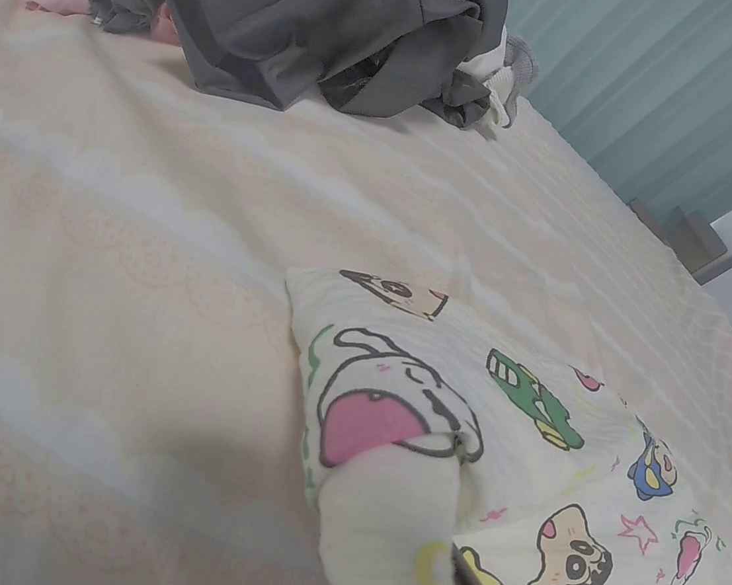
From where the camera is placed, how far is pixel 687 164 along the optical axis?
1.11 meters

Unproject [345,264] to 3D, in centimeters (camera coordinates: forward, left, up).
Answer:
(15.8, 0.9, 1.3)

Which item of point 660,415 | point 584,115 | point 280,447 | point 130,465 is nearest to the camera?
point 130,465

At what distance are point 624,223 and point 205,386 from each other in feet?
3.39

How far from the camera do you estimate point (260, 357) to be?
11.3 cm

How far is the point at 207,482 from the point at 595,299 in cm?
36.7

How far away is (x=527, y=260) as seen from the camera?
0.862 feet

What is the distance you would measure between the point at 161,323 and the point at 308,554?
0.09 metres

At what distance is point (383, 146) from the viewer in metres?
0.25

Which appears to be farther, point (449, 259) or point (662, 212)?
point (662, 212)

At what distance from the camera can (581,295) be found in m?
0.29

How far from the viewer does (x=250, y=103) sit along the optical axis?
0.20 meters

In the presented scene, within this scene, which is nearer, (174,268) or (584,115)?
(174,268)

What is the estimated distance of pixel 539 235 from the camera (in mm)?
310

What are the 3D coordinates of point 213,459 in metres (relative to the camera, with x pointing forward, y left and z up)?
(0.087, 0.045, -0.046)

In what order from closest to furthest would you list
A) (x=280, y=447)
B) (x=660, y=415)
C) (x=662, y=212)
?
1. (x=280, y=447)
2. (x=660, y=415)
3. (x=662, y=212)

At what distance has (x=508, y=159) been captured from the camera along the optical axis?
0.41 meters

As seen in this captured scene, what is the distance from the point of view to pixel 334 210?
0.18 metres

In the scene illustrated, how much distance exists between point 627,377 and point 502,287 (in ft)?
0.58

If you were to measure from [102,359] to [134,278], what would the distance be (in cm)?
3.0

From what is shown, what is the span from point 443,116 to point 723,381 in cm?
88.9

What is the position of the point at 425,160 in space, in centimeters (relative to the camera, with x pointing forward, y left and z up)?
(27.1, -4.6, 10.8)

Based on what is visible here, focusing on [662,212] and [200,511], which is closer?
[200,511]
